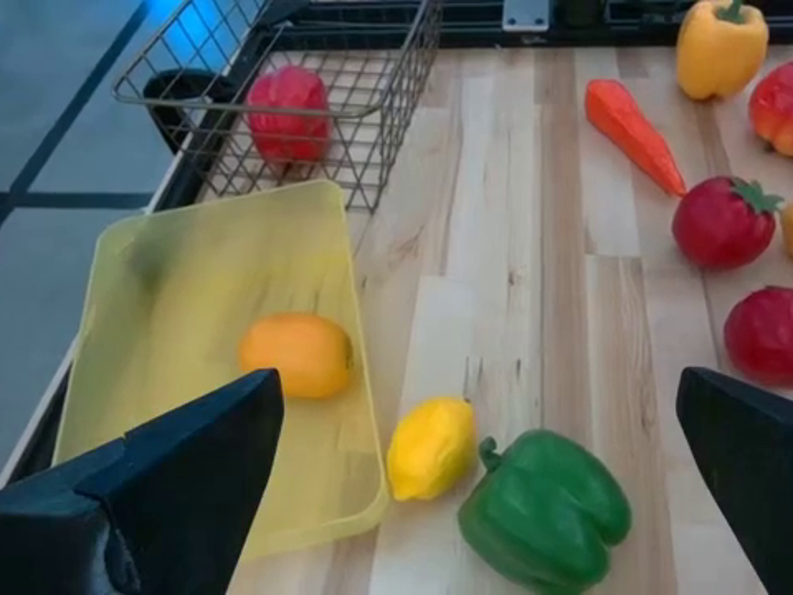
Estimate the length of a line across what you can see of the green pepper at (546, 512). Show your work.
Real span ≈ 7.4 cm
Edges: (481, 480), (613, 546)
Apparent span = √((613 - 481)² + (546 - 480)²) = 148 px
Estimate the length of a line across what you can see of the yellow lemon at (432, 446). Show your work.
Real span ≈ 5.9 cm
Edges: (432, 397), (432, 498)
Apparent span = 498 - 397 = 101 px
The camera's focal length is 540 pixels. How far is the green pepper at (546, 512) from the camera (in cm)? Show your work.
Distance from the camera = focal length · real span / apparent span = 540 · 7.4 / 148 = 27.0 cm
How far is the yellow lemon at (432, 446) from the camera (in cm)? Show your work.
Distance from the camera = focal length · real span / apparent span = 540 · 5.9 / 101 = 31.5 cm
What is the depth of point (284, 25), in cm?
63.5
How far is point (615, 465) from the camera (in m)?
0.340
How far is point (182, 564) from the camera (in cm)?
7.3
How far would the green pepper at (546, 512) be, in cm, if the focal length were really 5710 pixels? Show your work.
Distance from the camera = focal length · real span / apparent span = 5710 · 7.4 / 148 = 285.5 cm
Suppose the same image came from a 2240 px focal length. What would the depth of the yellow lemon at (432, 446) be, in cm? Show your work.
Distance from the camera = focal length · real span / apparent span = 2240 · 5.9 / 101 = 130.9 cm
